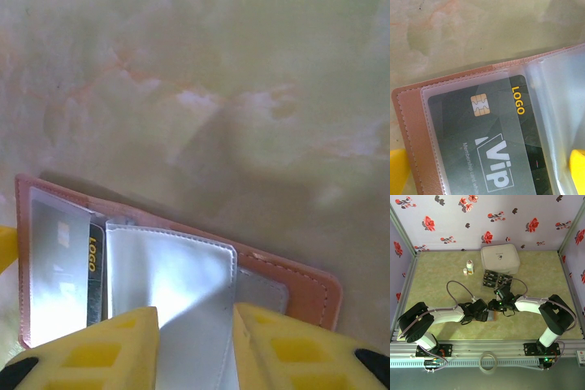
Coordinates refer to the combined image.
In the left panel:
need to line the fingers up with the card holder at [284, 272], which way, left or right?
right
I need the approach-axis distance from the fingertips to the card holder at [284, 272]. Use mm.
7
